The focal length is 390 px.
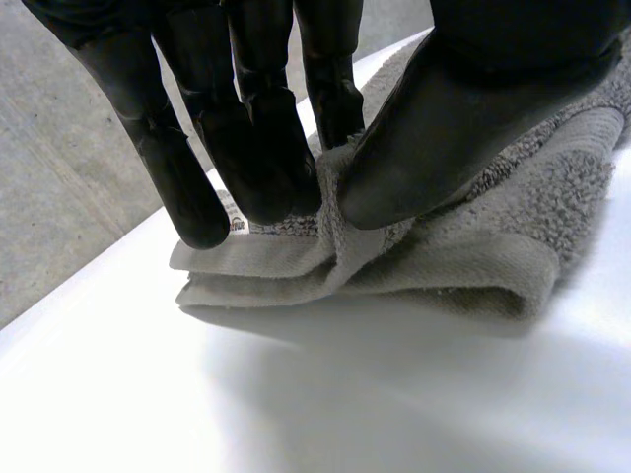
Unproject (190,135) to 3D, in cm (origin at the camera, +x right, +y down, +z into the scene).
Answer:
(-21.9, -18.2, 67.4)

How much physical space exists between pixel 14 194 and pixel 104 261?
14.8 centimetres

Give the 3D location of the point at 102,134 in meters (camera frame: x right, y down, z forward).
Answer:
(-0.328, -0.161, 0.588)

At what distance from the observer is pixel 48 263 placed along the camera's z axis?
1.795 ft

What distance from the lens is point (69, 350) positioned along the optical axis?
12.87 inches

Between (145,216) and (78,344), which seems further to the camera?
(145,216)

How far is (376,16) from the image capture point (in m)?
0.974

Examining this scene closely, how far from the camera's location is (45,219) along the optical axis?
0.545 metres

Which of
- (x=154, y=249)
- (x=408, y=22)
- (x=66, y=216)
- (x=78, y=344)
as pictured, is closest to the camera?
(x=78, y=344)

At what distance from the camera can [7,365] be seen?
0.381m

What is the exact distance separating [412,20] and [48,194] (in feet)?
3.273

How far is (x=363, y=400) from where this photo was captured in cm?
14.3

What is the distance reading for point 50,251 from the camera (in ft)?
1.800

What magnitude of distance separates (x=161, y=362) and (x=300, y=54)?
75.6 cm

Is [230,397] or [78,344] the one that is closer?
[230,397]

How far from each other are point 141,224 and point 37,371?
1.072 feet

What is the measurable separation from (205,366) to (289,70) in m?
0.734

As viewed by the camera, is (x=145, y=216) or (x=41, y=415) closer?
(x=41, y=415)

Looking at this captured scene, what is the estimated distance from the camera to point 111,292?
0.401 metres

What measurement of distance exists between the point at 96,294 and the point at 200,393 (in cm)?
29.8

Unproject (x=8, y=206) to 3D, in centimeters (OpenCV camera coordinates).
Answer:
(-41.6, -4.5, 51.7)

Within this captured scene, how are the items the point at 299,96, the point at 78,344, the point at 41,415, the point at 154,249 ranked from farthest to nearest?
the point at 299,96 > the point at 154,249 > the point at 78,344 > the point at 41,415

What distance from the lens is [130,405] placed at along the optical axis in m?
0.213
